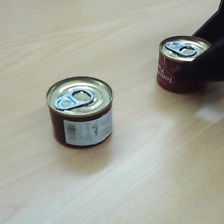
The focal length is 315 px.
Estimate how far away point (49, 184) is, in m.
0.245
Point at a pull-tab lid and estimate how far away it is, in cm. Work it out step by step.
Pixel: (80, 111)
Endpoints: (47, 98), (111, 95)
Span in pixels = √((111 - 47)² + (98 - 95)²) = 64 px
Actual span ≈ 5.3 cm
Depth = focal length · actual span / span in pixels = 315 · 5.3 / 64 = 26.1 cm
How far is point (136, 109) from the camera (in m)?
0.315
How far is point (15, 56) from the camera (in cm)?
38.9
